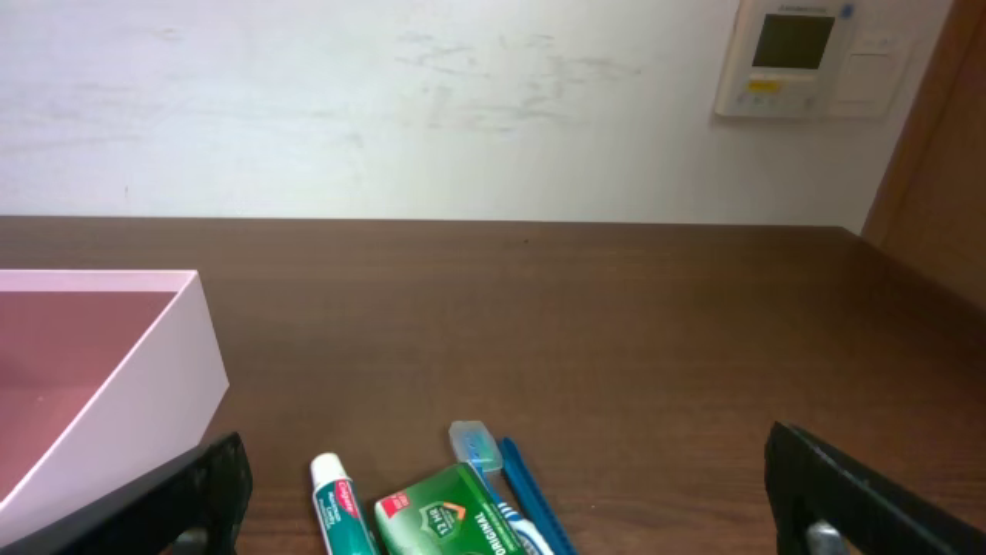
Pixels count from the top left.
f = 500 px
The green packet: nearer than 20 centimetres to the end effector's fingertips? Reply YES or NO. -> YES
